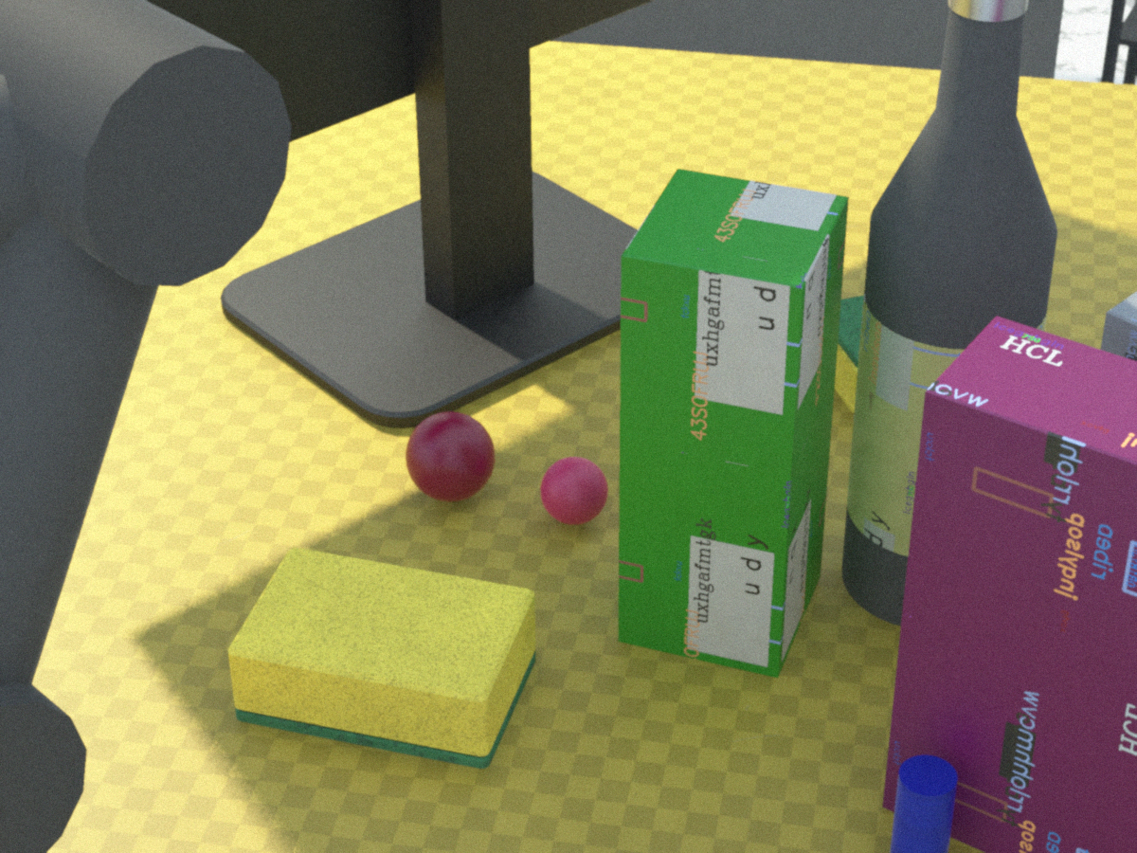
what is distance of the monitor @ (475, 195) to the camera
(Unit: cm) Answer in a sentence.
The camera sees the monitor @ (475, 195) at a depth of 116.5cm.
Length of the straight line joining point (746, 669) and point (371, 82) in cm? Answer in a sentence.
Going straight from point (746, 669) to point (371, 82) covers 35.2cm.
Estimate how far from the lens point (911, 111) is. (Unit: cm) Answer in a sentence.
Point (911, 111) has a depth from the camera of 140.5cm.
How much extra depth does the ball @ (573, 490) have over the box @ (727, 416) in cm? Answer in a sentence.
The extra depth of the ball @ (573, 490) over the box @ (727, 416) is 13.8cm.
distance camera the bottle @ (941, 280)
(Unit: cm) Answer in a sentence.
The distance from the camera to the bottle @ (941, 280) comes out to 90.3cm.
